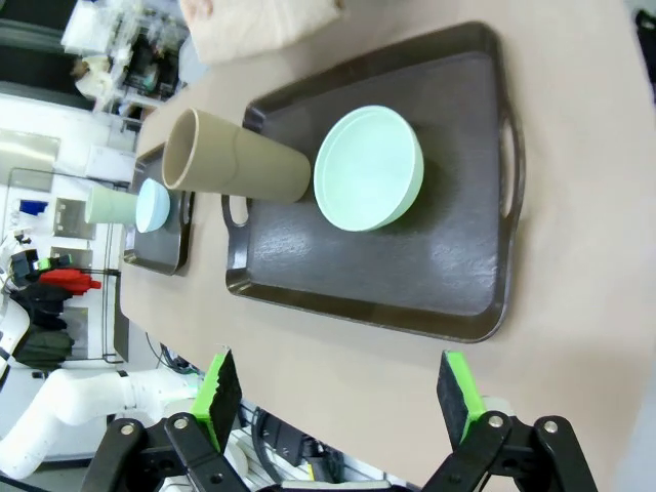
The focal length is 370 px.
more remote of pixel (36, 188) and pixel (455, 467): pixel (36, 188)
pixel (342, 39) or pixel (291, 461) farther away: pixel (291, 461)
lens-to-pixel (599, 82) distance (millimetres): 229
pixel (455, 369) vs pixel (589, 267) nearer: pixel (455, 369)
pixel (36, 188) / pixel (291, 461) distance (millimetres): 3779
